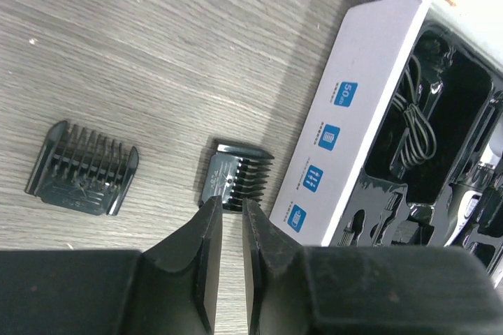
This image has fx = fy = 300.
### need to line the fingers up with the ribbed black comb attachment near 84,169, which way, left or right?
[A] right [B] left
B

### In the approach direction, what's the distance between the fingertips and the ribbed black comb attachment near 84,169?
0.9in

